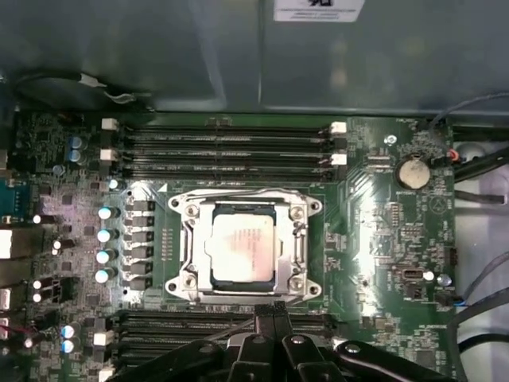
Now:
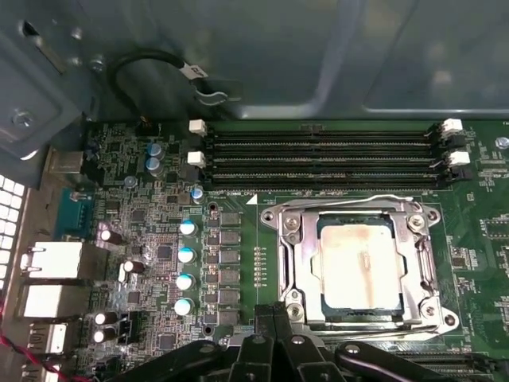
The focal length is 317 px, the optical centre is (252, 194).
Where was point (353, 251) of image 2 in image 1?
[240, 235]
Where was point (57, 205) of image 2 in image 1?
out of view
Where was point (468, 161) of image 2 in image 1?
[344, 163]
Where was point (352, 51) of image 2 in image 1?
[228, 72]
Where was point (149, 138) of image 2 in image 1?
[73, 128]
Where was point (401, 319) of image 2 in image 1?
[272, 290]
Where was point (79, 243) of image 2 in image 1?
[10, 231]
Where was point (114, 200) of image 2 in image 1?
[46, 185]
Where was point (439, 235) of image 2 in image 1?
[318, 222]
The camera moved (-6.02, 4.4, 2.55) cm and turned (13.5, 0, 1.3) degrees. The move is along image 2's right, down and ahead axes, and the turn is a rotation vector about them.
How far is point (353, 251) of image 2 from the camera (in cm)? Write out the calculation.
Same point in image 1: (240, 235)
Lens distortion: small
Without the rotation = (240, 235) rotated by (-13.5, 0, -1.3) degrees = (241, 315)
Shift in x = 241 - 353 = -112 px
Pixels from centre = 241 - 252 = -11 px
Depth = (focal length × move right - pixels from centre × move ahead) / shift = (317 × (-6.02) - (-11) × 2.55) / (-112) = (-1908.34 - (-28.05)) / (-112) = -1880.29 / (-112) = 16.8 cm
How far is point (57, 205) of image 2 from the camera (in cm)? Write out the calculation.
Same point in image 1: out of view, so can't triangulate
Estimated depth ≈ 17.0 cm
